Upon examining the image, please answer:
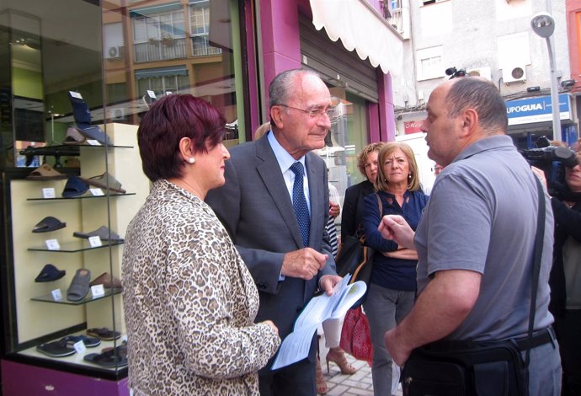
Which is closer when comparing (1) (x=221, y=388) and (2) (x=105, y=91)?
(1) (x=221, y=388)

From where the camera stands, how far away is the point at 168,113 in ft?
4.79

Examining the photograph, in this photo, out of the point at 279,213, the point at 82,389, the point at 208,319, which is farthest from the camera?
the point at 82,389

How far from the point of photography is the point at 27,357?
335 centimetres

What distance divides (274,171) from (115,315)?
196cm

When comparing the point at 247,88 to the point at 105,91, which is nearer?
the point at 105,91

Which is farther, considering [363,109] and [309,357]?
[363,109]

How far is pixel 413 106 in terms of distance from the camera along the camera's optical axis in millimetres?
22203

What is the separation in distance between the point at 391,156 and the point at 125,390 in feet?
8.19

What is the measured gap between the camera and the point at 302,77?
7.44 ft

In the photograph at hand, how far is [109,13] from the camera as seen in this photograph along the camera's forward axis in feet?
13.1

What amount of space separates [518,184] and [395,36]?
236 inches

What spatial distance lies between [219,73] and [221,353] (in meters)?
3.63

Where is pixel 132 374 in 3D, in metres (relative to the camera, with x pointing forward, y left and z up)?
(1.44, 0.49, -0.54)

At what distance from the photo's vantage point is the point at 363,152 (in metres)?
4.25

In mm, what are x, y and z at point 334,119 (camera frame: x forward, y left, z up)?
(6703, -635, 1131)

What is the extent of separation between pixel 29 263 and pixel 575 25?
2172 centimetres

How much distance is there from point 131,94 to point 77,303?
1.81 meters

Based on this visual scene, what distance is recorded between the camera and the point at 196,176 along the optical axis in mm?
1507

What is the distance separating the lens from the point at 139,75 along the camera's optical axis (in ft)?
13.9

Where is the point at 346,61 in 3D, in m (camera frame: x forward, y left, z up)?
(6.64, -0.80, 1.95)

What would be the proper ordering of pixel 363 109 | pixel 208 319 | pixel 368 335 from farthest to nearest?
pixel 363 109 > pixel 368 335 > pixel 208 319

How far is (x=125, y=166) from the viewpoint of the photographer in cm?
357
